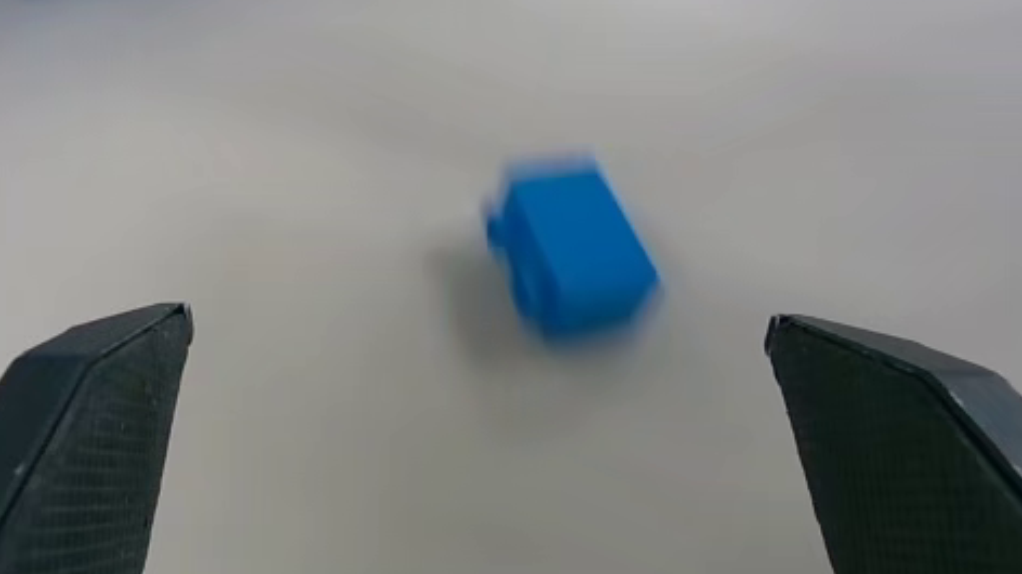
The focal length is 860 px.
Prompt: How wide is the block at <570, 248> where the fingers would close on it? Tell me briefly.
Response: The block at <570, 248> is roughly 25 millimetres across.

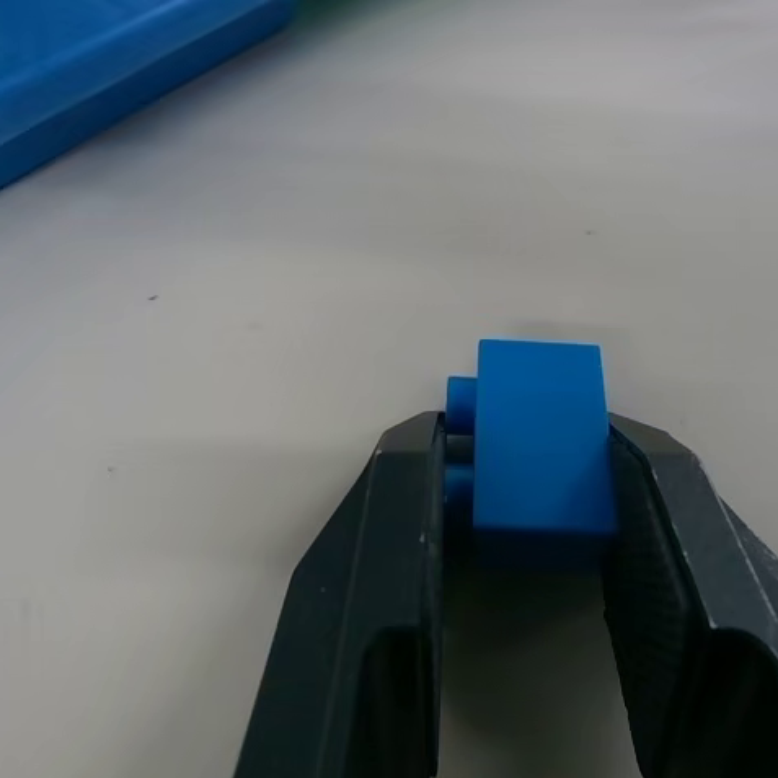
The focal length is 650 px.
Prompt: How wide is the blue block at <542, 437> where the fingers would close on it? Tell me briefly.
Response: The blue block at <542, 437> is roughly 17 millimetres across.

